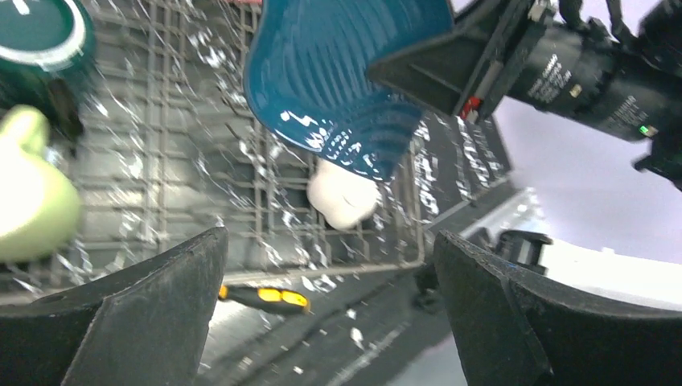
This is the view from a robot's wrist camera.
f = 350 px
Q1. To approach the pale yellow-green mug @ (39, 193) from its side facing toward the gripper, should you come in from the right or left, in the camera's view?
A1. right

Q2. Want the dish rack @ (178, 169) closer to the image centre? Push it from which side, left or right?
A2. left

